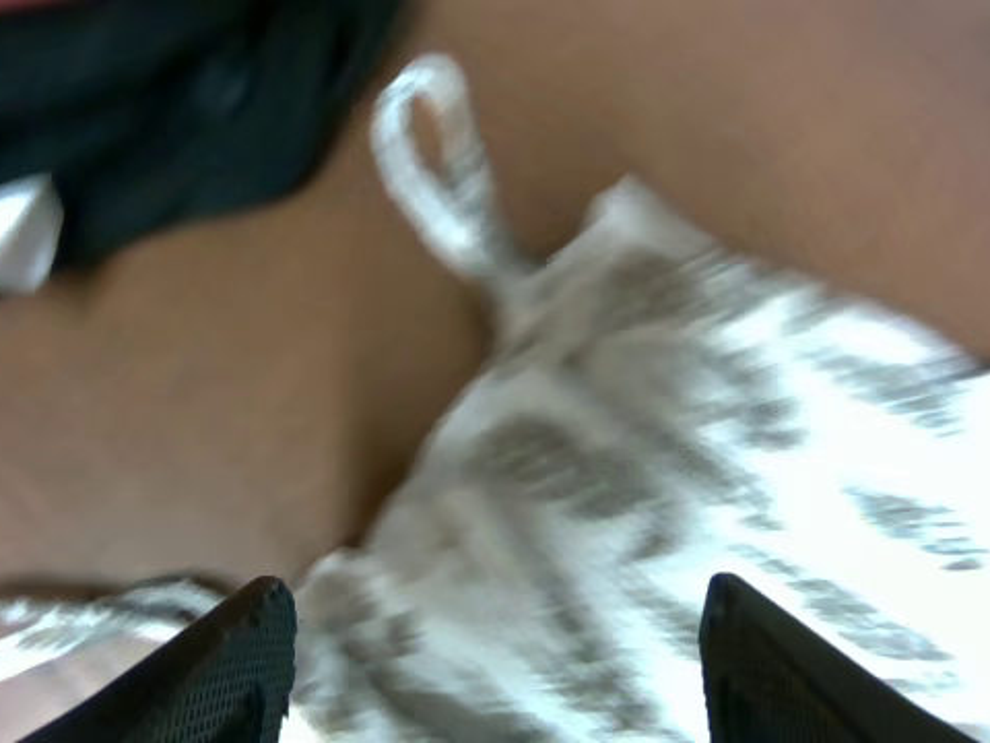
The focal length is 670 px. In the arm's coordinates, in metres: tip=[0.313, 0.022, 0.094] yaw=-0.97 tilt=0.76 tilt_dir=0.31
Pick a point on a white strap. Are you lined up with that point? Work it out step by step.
White strap: at (450, 209)
Spot straight below the gripper: (388, 584)
Gap right in the picture ≈ 0.016 m
Gap up in the picture ≈ 0.121 m
Picture right, in the arm's axes = (cos(yaw), sin(yaw)) = (cos(-0.97), sin(-0.97)) = (0.565, -0.825)
Picture up, in the arm's axes = (-sin(yaw), cos(yaw)) = (0.825, 0.565)
Move = gap right × picture right + gap up × picture up = 0.016 × (0.565, -0.825) + 0.121 × (0.825, 0.565) = (0.109, 0.055) m
Target = tip + move = (0.313, 0.022) + (0.109, 0.055) = (0.422, 0.077) m
Distance to move = √(0.109² + 0.055²) = 0.122 m
Lined up (within 0.02 m)? 0.122 ≥ 0.02, so no
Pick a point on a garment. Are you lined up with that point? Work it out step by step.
Garment: at (172, 102)
Spot straight below the gripper: (388, 584)
Gap right in the picture ≈ -0.065 m
Gap up in the picture ≈ 0.117 m
Picture right, in the arm's axes = (cos(yaw), sin(yaw)) = (cos(-0.97), sin(-0.97)) = (0.565, -0.825)
Picture up, in the arm's axes = (-sin(yaw), cos(yaw)) = (0.825, 0.565)
Move = gap right × picture right + gap up × picture up = -0.065 × (0.565, -0.825) + 0.117 × (0.825, 0.565) = (0.060, 0.120) m
Target = tip + move = (0.313, 0.022) + (0.060, 0.120) = (0.373, 0.142) m
Distance to move = √(0.060² + 0.120²) = 0.134 m
Lined up (within 0.02 m)? 0.134 ≥ 0.02, so no
